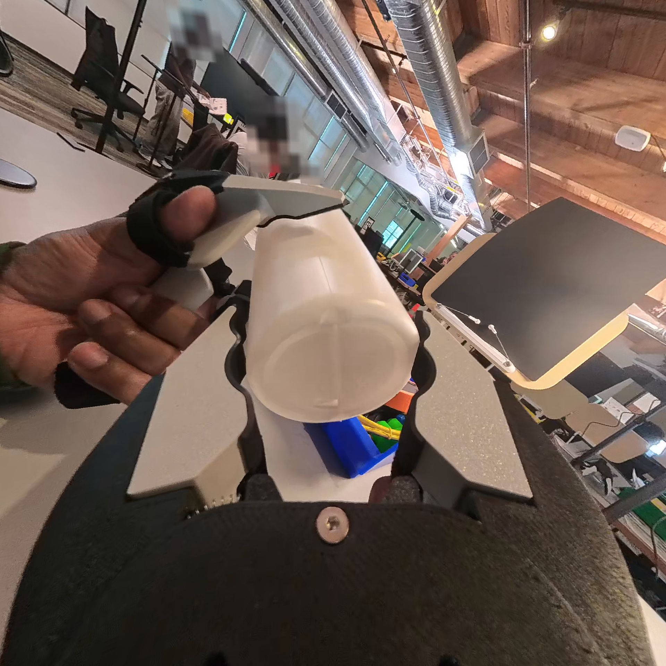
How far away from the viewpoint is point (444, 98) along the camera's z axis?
10.270 feet

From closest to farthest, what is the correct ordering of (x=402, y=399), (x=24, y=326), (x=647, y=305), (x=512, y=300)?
(x=24, y=326)
(x=402, y=399)
(x=512, y=300)
(x=647, y=305)

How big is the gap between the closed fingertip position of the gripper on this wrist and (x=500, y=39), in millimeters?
4717

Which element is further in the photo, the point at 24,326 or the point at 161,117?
the point at 161,117

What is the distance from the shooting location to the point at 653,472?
7.293 ft

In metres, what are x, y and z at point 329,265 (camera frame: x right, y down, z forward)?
(-0.001, -0.028, 0.117)

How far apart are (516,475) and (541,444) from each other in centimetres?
1.4

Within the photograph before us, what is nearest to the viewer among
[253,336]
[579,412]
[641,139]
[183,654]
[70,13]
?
[183,654]

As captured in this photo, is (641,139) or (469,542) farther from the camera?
(641,139)

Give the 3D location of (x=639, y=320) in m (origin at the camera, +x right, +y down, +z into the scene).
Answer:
(5.217, -0.215, 4.752)

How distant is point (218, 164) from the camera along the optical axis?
2233 millimetres

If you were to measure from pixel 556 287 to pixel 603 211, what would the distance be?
216.34 inches

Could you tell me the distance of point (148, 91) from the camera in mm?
3766

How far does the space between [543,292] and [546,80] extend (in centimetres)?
381.2

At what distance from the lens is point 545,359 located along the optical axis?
21.44 inches

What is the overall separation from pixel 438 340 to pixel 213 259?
110mm

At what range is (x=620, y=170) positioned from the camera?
341.1 cm

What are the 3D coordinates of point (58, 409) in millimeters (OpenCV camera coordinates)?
(-177, 49, 180)

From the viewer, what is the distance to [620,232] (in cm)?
60.9

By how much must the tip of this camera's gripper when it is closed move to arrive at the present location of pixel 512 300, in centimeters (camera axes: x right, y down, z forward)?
(39.0, -5.5, 45.2)

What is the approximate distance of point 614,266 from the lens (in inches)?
22.41

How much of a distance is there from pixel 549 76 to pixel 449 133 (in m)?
1.089

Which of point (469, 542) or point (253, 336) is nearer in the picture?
point (469, 542)

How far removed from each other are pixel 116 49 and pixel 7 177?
4397mm

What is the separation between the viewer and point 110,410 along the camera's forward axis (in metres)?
0.198

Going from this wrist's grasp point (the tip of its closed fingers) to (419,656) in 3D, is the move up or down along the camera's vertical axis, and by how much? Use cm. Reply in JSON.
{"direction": "down", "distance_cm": 5.8}

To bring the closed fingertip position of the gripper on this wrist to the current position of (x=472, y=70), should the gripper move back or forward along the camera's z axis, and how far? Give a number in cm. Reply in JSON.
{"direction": "forward", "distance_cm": 312.8}
